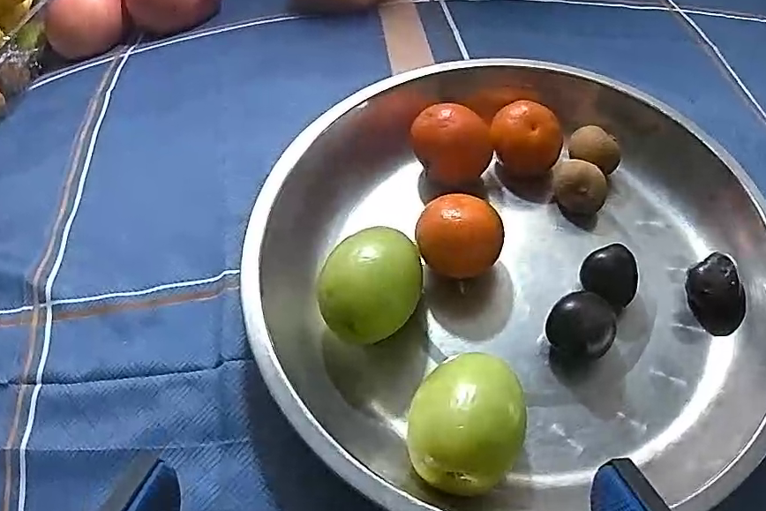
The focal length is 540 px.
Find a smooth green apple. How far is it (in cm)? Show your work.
Pixel: (469, 407)
Endpoints: (466, 354), (466, 495)
Size in pixels = 495 − 354 = 141 px
Real size ≈ 4.7 cm
Distance from the camera = focal length × real size / size in pixels = 540 × 4.7 / 141 = 18.0 cm
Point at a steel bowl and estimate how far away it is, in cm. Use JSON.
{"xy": [690, 402], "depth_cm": 19.2}
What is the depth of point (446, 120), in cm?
23.4
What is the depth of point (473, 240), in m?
0.208
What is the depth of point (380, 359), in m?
0.214
